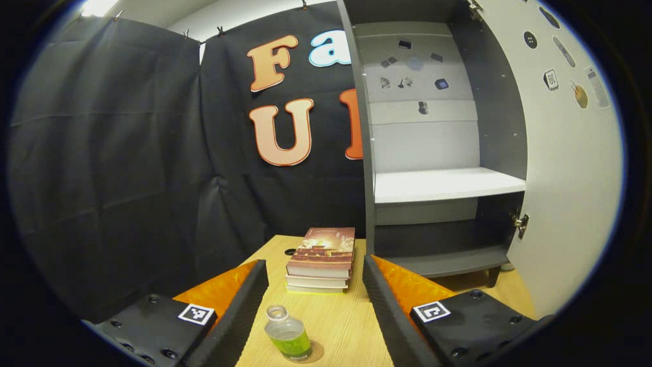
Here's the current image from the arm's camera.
depth check: pixel (x=236, y=29) beyond pixel (x=385, y=266)?
Yes.
Tell me how far into the scene pixel (x=291, y=193) sits, measured from the camera. Answer in a sentence.
It's about 0.92 meters away.
Work out how far pixel (x=291, y=45) is from the camera's viewpoint. Tell me briefly.
Roughly 0.80 meters from the viewpoint.
I'd like the distance from the camera to pixel (x=169, y=291). Tell me briefly.
Roughly 0.61 meters from the viewpoint.
